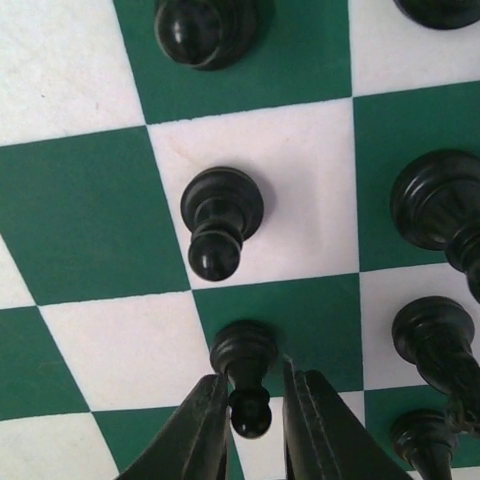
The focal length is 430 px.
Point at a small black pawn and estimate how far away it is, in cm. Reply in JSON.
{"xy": [243, 352], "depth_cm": 9.6}
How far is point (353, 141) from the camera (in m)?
0.079
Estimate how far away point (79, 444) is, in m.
0.123
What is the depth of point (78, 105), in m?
0.076
